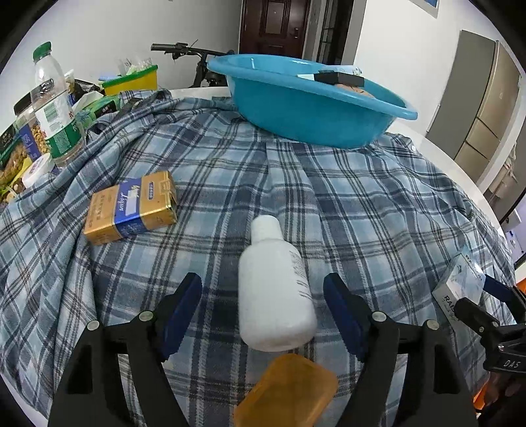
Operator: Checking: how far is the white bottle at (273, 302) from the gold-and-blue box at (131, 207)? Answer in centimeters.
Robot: 13 cm.
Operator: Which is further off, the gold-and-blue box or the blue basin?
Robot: The blue basin.
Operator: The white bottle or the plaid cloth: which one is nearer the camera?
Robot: The white bottle.
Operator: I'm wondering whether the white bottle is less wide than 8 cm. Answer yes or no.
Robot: Yes.
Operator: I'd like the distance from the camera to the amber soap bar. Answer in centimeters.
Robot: 9 cm.
